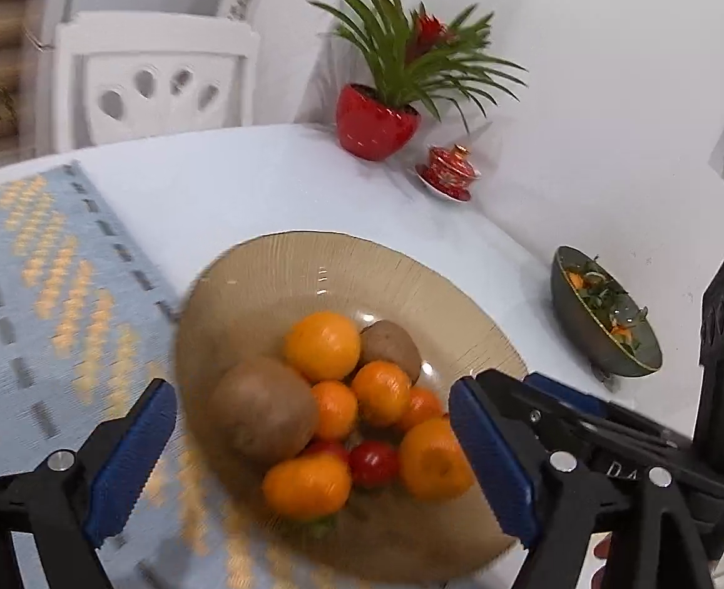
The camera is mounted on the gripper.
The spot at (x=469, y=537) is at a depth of 20.6 cm.
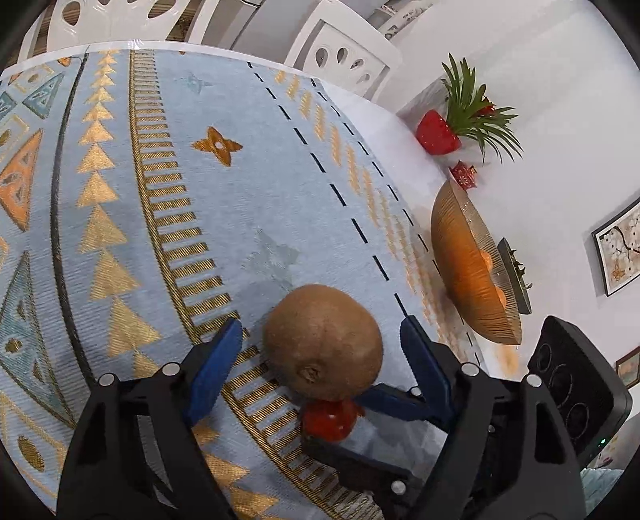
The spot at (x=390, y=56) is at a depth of 50.8 cm.
